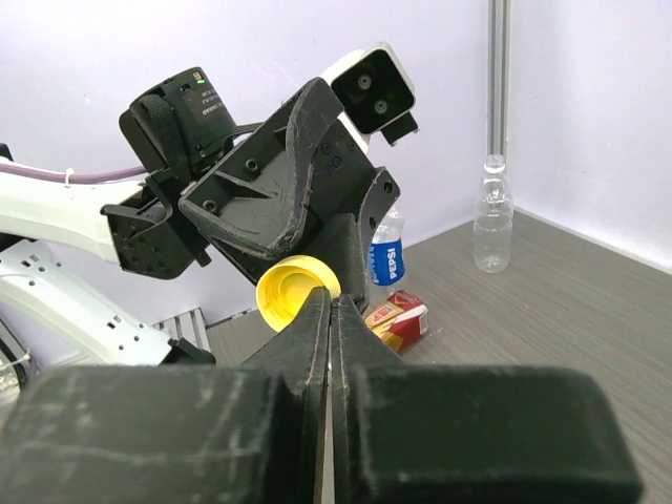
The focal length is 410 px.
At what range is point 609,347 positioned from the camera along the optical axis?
21.61 inches

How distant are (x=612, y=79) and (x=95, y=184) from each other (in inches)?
30.12

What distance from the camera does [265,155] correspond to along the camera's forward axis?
211 mm

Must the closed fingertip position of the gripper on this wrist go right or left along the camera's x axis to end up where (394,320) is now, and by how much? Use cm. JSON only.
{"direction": "right", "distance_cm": 8.3}

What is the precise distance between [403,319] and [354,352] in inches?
19.97

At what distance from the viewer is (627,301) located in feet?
2.018

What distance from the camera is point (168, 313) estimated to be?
782mm

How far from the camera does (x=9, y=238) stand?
41.0 cm

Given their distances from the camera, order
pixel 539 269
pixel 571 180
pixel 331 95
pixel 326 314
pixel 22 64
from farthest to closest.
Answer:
pixel 571 180 > pixel 539 269 > pixel 22 64 > pixel 331 95 > pixel 326 314

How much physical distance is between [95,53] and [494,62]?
721mm

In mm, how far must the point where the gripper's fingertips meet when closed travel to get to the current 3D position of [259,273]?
77

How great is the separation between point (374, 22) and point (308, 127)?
0.619 m

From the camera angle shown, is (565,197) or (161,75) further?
(565,197)

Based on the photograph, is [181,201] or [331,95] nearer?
[181,201]

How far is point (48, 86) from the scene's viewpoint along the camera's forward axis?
566 mm

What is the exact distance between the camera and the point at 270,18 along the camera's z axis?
646mm

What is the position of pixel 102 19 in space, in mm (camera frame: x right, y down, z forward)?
(-325, -321, 561)

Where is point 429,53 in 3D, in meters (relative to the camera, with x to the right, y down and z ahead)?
(0.177, -0.380, 0.781)

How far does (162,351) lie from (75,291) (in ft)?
0.363

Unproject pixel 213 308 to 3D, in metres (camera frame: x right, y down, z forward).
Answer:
(-0.247, 0.113, 0.817)

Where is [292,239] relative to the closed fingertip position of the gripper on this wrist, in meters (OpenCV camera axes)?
(-0.013, -0.022, -0.006)

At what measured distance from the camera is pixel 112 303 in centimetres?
45.3

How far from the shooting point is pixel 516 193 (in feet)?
3.115

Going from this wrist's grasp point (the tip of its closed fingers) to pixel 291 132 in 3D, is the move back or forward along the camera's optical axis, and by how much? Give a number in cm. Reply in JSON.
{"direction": "forward", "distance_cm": 4.2}

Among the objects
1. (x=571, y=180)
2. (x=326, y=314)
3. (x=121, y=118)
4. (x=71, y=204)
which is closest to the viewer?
(x=326, y=314)

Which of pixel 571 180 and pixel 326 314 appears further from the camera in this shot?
pixel 571 180

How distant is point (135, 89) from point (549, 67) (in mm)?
721
